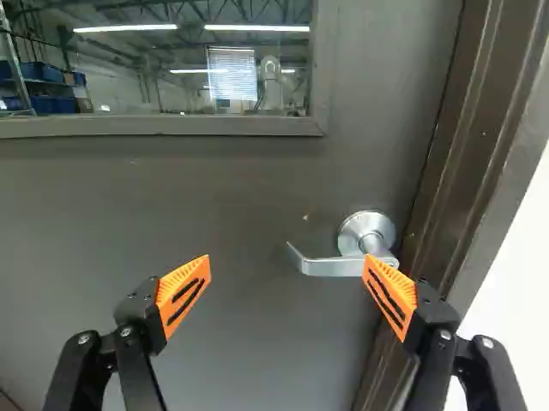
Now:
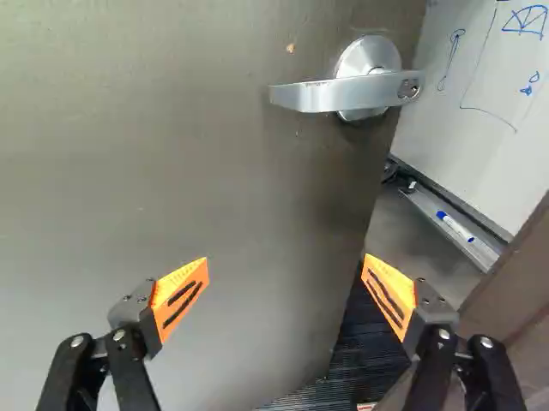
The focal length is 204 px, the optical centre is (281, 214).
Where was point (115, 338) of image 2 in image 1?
on the gripper
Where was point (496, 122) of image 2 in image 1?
hidden
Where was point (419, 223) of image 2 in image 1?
hidden
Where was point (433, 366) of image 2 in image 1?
on the gripper
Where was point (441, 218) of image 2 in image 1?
hidden
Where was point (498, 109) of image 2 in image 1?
hidden
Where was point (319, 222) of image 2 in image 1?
hidden
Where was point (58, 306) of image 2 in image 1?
hidden
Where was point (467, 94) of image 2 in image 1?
hidden
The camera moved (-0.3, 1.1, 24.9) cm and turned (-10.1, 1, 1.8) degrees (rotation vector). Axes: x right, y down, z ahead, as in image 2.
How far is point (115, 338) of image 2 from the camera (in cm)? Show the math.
In image 1: it moves with the camera, so can't triangulate
Depth by eye ≈ 10.0 cm
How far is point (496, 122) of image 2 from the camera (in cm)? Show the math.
In image 1: hidden, so can't triangulate
Depth by eye ≈ 45.2 cm
